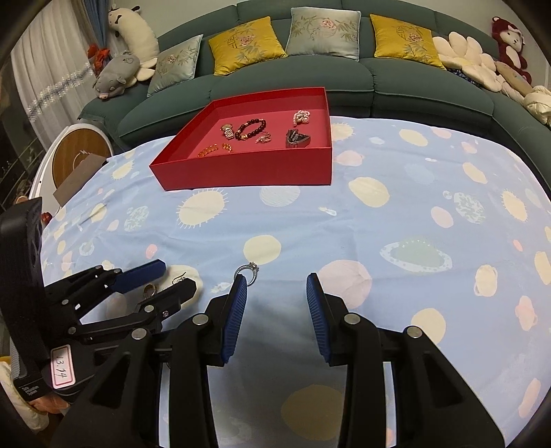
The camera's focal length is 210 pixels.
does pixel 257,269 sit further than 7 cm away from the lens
yes
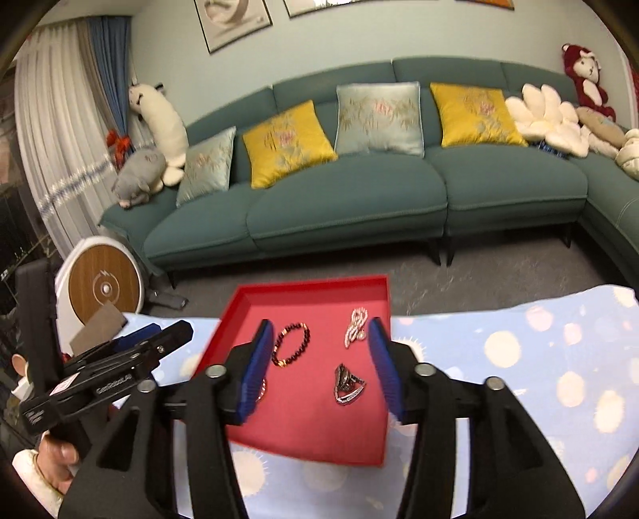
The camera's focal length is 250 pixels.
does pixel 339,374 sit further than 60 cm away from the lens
no
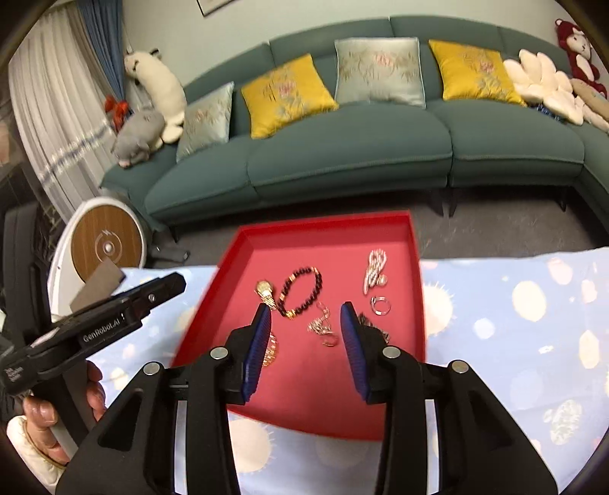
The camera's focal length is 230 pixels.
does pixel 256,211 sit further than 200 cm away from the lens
no
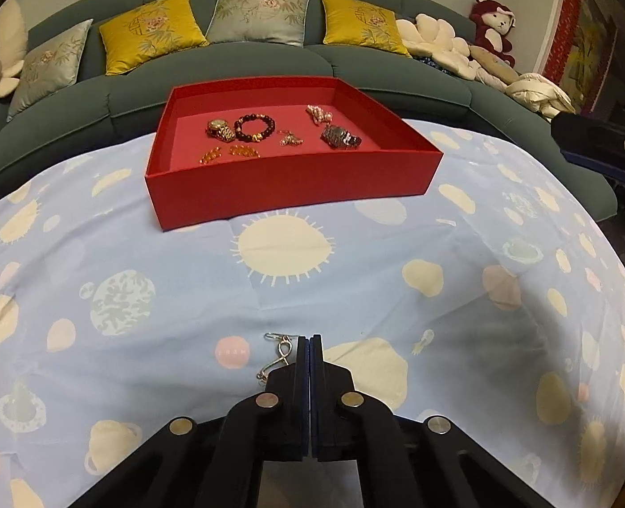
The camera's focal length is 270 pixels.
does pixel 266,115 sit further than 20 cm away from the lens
yes
